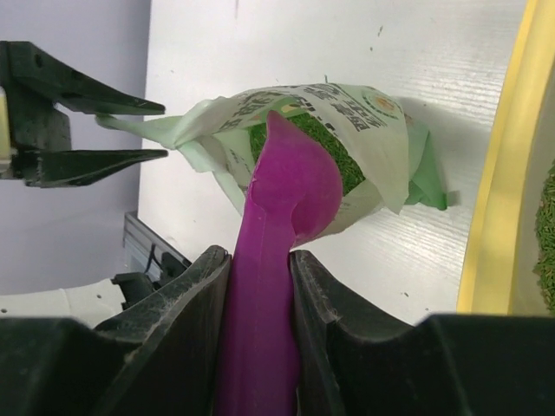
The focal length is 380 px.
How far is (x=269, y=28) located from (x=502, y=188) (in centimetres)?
38.8

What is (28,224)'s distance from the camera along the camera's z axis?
720 mm

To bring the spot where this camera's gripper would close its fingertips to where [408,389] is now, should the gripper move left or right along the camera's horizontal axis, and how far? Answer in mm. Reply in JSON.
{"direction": "right", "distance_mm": 20}

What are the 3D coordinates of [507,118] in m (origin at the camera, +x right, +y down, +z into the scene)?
(0.113, -0.044, 0.185)

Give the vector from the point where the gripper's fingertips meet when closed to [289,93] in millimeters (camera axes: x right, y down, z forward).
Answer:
(14, -81, 57)

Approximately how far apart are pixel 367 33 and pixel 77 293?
49.8cm

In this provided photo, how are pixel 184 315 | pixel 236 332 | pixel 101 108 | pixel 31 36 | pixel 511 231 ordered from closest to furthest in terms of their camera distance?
pixel 184 315 < pixel 236 332 < pixel 511 231 < pixel 101 108 < pixel 31 36

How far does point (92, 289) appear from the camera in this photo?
20.96 inches

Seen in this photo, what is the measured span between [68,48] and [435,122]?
2.143ft

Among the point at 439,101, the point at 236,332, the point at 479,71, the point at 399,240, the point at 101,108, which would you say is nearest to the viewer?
the point at 236,332

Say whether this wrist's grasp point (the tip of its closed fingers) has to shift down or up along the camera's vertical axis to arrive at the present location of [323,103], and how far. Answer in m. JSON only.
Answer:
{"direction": "up", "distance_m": 0.075}

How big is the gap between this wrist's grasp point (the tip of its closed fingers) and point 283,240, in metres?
0.020

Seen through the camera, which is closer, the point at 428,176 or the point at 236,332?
the point at 236,332

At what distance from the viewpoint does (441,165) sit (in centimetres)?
34.9

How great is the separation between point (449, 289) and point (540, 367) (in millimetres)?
359

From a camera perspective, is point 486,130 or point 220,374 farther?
point 486,130

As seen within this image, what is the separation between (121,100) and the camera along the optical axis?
11.01 inches

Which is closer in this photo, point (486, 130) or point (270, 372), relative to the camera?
point (270, 372)

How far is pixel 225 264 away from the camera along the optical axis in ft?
0.391

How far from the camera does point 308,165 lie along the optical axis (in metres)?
0.169

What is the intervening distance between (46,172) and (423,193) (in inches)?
11.86

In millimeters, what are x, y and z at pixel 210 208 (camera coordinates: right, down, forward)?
(-113, 1, 624)

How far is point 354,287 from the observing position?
0.433 meters

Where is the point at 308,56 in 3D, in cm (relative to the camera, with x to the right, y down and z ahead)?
(3.6, -18.0, 44.5)

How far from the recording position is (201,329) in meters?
0.078

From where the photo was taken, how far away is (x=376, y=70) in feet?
1.262

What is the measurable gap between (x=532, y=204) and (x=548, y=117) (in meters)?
0.066
